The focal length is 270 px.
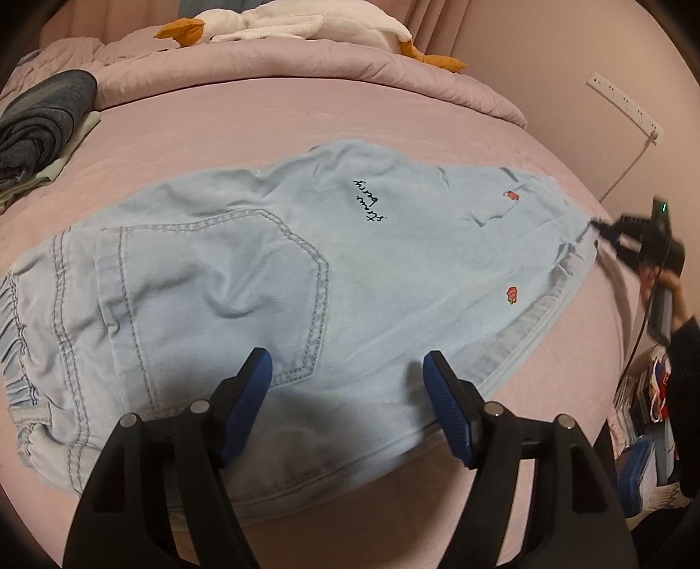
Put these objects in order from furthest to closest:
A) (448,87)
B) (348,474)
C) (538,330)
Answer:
(448,87) > (538,330) > (348,474)

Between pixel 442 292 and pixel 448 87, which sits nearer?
pixel 442 292

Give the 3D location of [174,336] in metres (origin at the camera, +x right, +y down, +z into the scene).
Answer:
(-0.076, 0.022, 0.098)

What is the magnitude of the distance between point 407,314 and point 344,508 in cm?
9.7

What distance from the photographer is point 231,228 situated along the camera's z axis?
0.127 metres

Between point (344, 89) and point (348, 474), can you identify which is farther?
point (344, 89)

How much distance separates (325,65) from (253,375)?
51.6 cm

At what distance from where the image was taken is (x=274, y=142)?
0.219 metres

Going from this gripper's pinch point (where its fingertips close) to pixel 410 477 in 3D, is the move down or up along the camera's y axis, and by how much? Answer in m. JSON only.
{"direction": "down", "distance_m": 0.049}

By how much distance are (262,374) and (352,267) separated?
0.227ft

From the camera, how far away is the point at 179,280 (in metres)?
0.107

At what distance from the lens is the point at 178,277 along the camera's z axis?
107 millimetres

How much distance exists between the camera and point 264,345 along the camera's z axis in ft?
0.362

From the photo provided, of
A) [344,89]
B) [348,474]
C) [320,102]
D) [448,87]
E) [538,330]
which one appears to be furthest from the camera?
[448,87]

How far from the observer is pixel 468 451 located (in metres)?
0.062

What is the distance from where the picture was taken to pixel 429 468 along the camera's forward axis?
99 mm

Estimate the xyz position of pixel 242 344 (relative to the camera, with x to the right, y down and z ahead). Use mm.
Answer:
(-46, 25, 108)

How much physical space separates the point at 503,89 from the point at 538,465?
4.635ft

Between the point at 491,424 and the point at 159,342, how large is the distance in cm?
12.9

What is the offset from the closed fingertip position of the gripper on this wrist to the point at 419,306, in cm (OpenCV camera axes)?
(3.7, -2.4, 0.7)

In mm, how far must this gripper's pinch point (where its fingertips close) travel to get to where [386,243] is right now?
67

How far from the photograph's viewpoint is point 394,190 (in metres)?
0.176

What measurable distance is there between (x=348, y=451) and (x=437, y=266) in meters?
0.113

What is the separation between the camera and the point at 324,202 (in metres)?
0.158

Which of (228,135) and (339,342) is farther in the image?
(228,135)

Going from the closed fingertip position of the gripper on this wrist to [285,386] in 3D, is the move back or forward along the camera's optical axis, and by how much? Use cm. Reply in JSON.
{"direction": "back", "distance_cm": 2.6}

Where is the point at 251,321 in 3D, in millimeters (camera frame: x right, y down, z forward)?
(-43, 15, 113)
